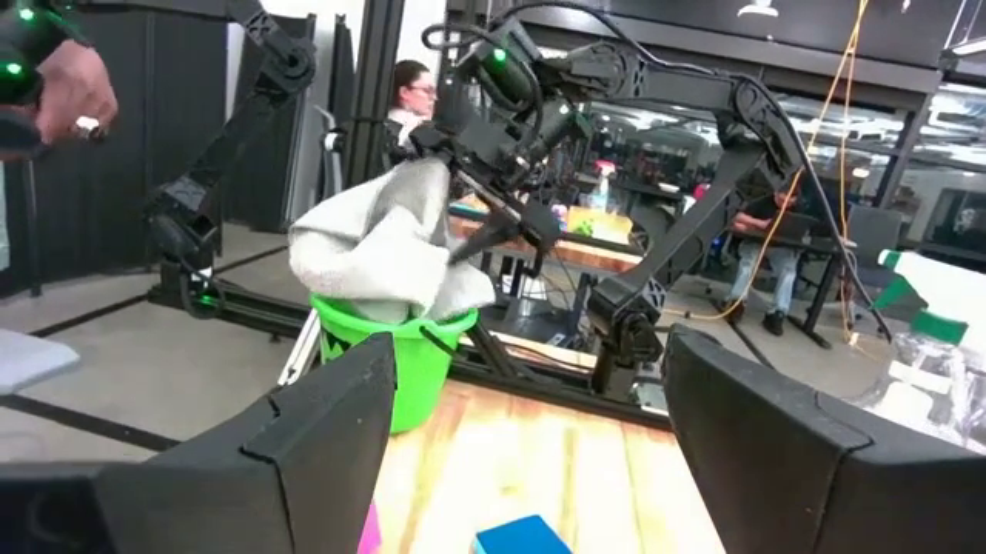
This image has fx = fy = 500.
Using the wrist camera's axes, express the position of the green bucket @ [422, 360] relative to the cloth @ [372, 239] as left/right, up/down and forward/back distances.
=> Right: 0.039 m, then down: 0.110 m, then forward: 0.034 m
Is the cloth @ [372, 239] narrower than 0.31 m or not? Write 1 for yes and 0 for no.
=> 1
